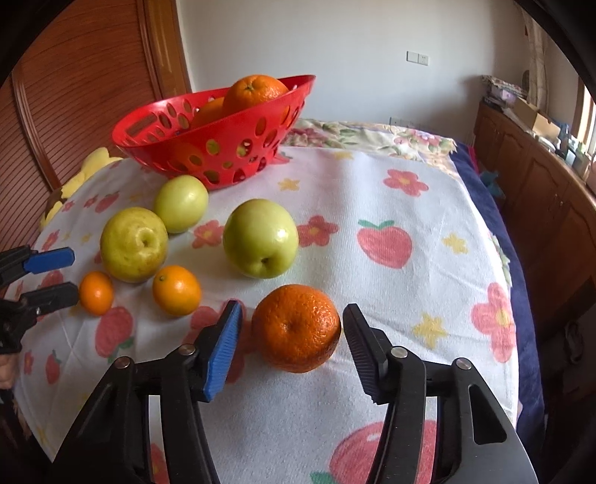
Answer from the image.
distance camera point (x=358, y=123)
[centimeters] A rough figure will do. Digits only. 101
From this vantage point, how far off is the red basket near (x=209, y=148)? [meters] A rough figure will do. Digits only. 0.16
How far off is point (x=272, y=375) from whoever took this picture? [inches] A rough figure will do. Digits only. 4
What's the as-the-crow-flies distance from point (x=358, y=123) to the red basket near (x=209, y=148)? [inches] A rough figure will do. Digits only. 42
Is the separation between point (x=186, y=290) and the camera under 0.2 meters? yes
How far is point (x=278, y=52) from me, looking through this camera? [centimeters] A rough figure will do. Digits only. 135
